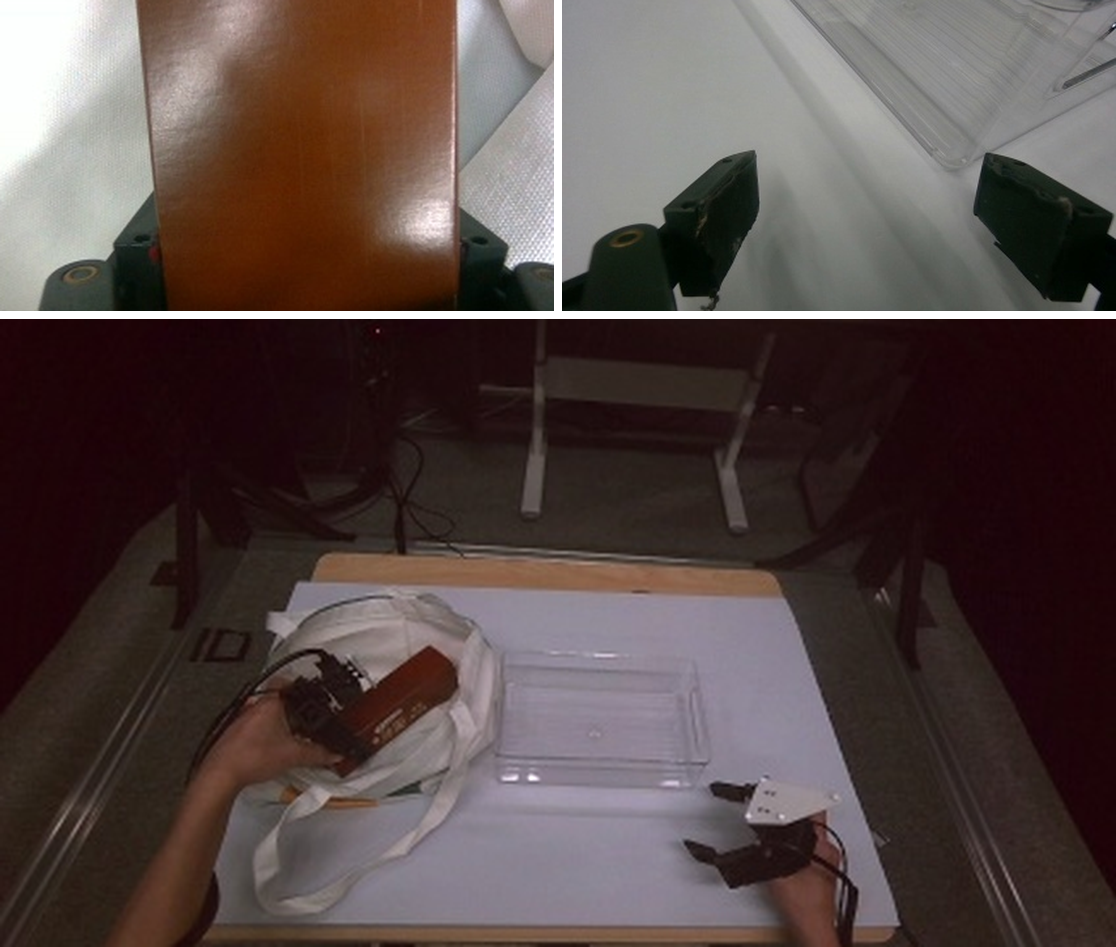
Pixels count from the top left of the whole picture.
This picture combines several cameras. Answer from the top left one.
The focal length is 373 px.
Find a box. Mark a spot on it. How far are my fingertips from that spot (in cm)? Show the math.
Where the fingertips would meet: at (289, 219), depth ≈ 11.4 cm
Box: at (306, 187), depth ≈ 6.7 cm
Ahead = object depth - fingertip depth = 6.7 - 11.4 = -4.7 cm
Right of the fingertips ≈ -0.1 cm
Down from the fingertips ≈ -0.9 cm
Total distance = √(ahead² + right² + down²) = √((-4.7)² + (-0.1)² + (-0.9)²) = 4.8 cm
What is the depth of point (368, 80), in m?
0.064
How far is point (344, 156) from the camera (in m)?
0.066
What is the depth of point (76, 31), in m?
0.119
